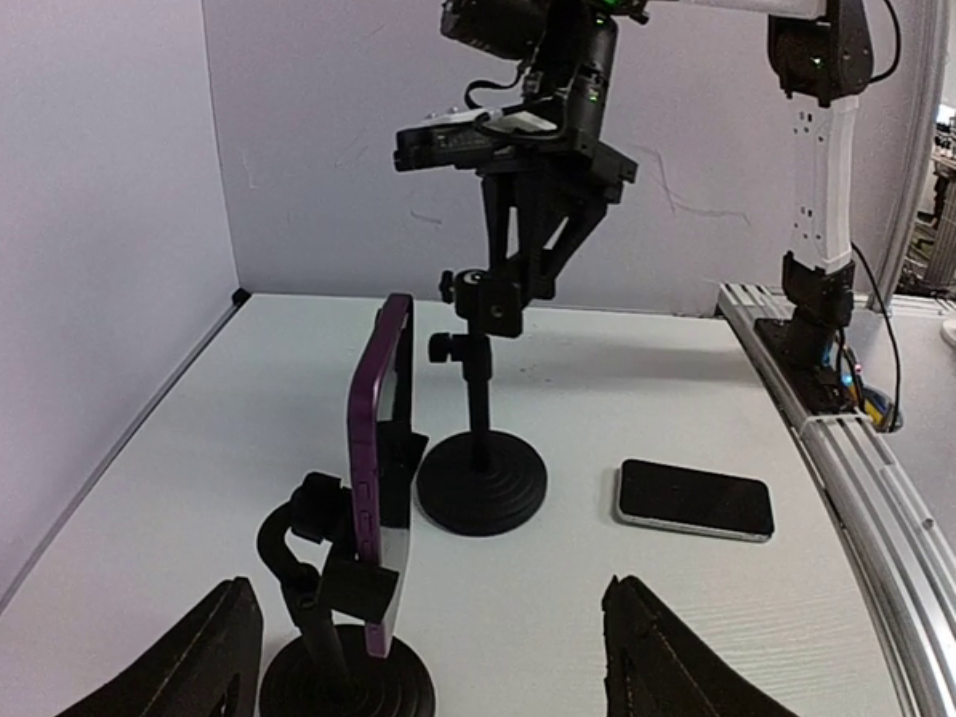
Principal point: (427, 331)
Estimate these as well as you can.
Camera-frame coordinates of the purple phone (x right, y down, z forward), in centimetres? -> [-1.4, 5.0, 15.9]
